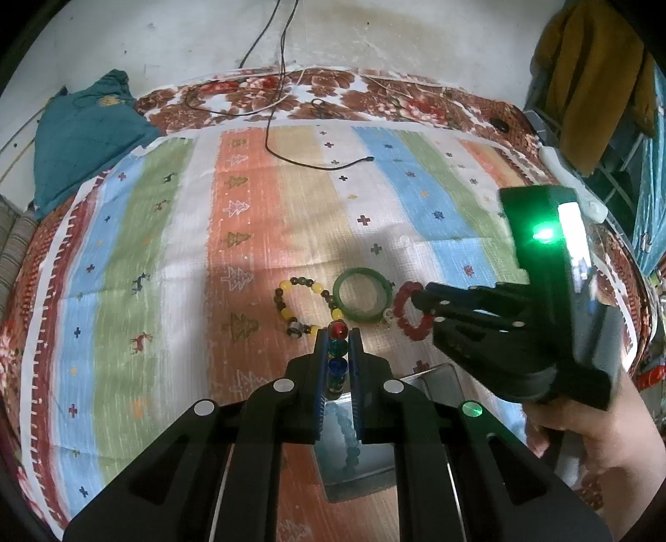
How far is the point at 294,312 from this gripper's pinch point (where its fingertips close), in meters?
0.166

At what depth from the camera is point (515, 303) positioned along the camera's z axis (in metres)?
0.146

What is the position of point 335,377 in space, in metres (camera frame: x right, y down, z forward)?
(-0.001, 0.047, 0.111)

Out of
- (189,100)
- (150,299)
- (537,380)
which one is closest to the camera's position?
(537,380)

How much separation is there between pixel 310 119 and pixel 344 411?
0.627 m

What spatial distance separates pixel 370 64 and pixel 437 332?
0.975 meters

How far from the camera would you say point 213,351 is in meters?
0.242

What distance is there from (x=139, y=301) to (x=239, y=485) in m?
0.319

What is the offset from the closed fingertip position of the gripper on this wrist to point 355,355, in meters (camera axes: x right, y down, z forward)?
(0.007, -0.004, -0.033)

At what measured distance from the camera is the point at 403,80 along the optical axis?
2.390ft

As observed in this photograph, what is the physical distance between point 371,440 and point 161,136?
0.729 m

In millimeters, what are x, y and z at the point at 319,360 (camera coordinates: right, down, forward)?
(-7, 32, 92)

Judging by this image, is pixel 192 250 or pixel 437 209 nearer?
pixel 192 250

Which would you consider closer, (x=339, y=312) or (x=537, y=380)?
(x=537, y=380)

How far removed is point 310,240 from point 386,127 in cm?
45.4

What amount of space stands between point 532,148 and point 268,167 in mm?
1048

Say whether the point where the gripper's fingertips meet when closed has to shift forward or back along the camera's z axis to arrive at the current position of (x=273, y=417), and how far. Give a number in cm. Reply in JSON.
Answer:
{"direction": "back", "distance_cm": 6.9}

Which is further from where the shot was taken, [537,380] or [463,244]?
[463,244]

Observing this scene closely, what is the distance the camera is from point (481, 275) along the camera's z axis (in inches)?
14.10

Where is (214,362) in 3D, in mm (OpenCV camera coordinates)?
(-129, 92, 236)

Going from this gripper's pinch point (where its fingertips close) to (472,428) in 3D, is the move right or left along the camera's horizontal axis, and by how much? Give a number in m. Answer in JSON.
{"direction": "right", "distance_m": 0.038}

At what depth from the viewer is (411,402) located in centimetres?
6.8

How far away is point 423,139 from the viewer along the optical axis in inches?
23.37

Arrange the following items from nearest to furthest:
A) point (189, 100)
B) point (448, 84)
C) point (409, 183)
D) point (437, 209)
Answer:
1. point (437, 209)
2. point (409, 183)
3. point (189, 100)
4. point (448, 84)

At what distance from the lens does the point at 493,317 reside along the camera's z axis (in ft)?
0.443

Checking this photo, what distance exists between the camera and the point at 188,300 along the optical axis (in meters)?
0.270

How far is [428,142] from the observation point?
23.17 inches
